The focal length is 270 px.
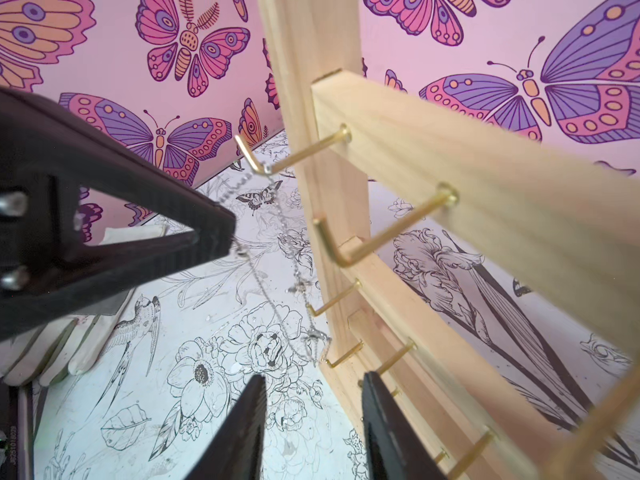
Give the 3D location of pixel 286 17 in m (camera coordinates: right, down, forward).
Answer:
(-0.011, -0.069, 0.089)

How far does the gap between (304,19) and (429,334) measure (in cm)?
13.1

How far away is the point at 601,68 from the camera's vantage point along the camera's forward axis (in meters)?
0.33

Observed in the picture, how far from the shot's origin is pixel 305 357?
306mm

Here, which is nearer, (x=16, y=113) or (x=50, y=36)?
(x=16, y=113)

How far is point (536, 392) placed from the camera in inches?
9.90

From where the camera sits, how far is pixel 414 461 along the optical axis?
0.06 meters

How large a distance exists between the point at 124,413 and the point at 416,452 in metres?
0.37

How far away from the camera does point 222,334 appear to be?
0.34m

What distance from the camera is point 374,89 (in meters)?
0.09

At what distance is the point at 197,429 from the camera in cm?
28.2

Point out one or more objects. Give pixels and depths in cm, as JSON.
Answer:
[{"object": "slim gold L-shaped hook", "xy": [296, 157], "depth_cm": 10.4}]

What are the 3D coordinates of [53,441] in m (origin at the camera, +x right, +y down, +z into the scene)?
(-0.304, 0.213, 0.301)

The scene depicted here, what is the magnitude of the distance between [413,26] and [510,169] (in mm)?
531

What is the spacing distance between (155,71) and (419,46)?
47.6cm

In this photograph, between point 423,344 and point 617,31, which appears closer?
point 423,344

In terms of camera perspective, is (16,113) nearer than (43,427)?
Yes

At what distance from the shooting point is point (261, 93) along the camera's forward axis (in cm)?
63.7
